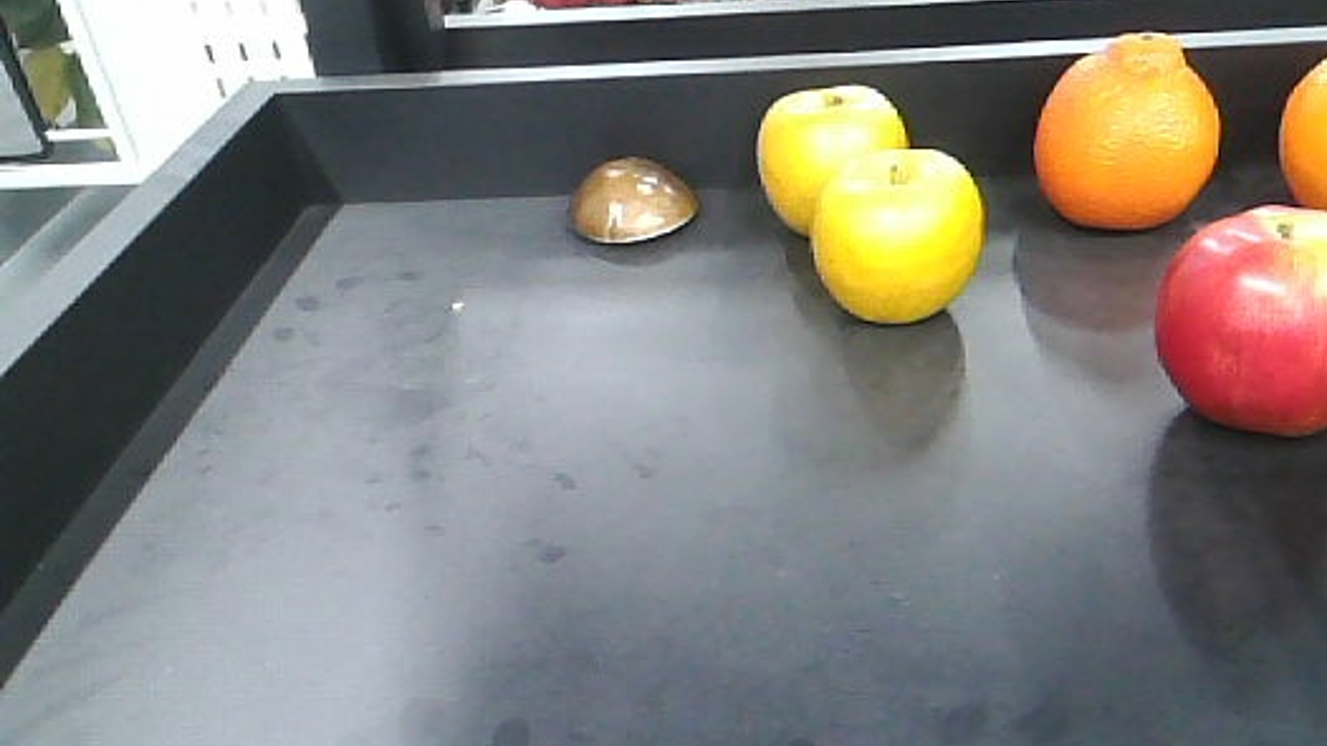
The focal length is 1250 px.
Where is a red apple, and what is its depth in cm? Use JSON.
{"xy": [1282, 307], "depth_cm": 48.1}
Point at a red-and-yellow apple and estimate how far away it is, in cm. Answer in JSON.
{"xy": [817, 130], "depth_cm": 66.0}
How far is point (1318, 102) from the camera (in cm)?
64.7
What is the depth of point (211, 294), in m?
0.65
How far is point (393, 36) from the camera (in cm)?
76.7
